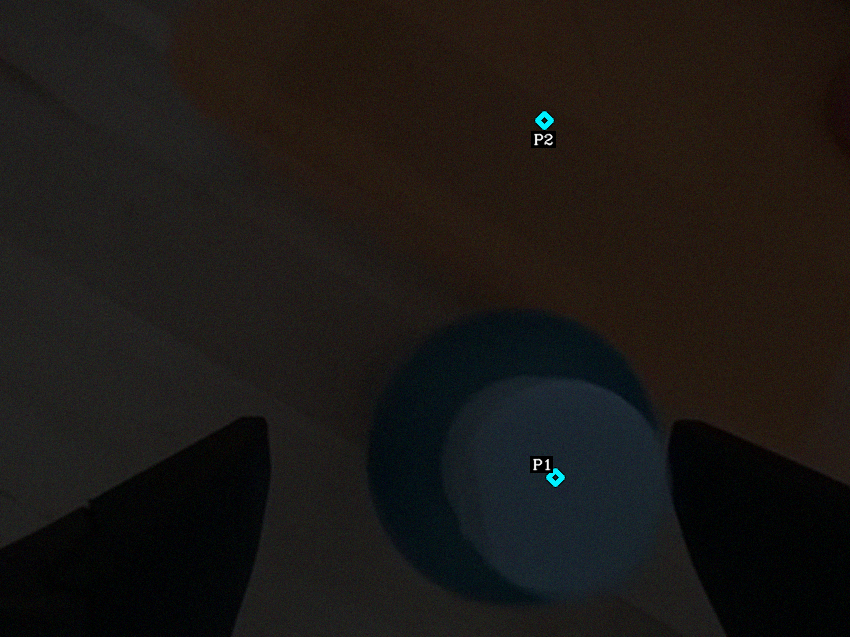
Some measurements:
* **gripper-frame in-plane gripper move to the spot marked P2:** right by 0.04 m; up by 0.04 m
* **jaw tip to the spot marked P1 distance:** 0.02 m
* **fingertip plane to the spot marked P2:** 0.17 m
